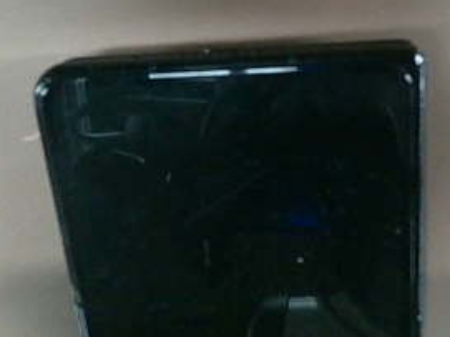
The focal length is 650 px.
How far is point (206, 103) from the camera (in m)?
0.11
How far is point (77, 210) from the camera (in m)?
0.12
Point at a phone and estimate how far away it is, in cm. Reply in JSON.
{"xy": [239, 183], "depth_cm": 11.9}
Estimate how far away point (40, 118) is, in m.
0.12
